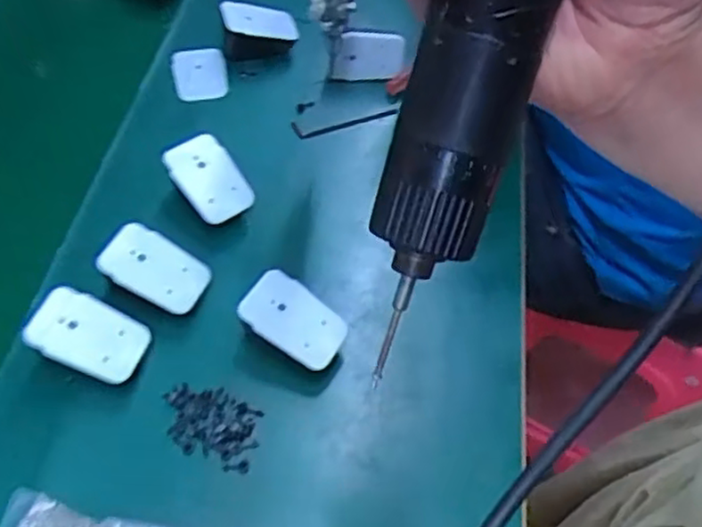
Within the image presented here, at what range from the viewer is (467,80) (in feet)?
0.644

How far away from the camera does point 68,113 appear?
0.917 meters

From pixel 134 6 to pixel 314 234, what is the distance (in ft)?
1.258

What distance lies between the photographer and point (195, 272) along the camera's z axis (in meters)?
0.503

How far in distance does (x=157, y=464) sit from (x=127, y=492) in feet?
0.077

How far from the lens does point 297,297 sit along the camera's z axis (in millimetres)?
484

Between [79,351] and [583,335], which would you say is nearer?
[79,351]

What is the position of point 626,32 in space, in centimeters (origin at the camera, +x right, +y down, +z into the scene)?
(8.0, -6.7, 20.8)

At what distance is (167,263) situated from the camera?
0.498m

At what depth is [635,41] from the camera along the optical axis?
0.685 feet

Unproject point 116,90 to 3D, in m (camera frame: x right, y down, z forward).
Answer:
(-0.292, -0.215, 0.886)

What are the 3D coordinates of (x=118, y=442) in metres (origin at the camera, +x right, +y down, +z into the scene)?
(-0.146, 0.112, 0.447)

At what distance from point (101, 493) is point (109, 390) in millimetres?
65

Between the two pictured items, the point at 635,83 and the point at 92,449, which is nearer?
the point at 635,83

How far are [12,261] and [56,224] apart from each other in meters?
0.081

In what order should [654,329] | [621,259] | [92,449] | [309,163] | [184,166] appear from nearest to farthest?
[654,329] → [92,449] → [184,166] → [309,163] → [621,259]

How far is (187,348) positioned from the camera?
0.483 metres

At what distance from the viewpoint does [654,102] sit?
0.736 ft

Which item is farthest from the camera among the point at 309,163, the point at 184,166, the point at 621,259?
the point at 621,259

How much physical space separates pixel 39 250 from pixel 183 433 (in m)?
0.659

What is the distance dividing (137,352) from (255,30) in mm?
341

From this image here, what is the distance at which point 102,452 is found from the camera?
0.441 m

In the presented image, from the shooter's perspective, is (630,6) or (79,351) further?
(79,351)
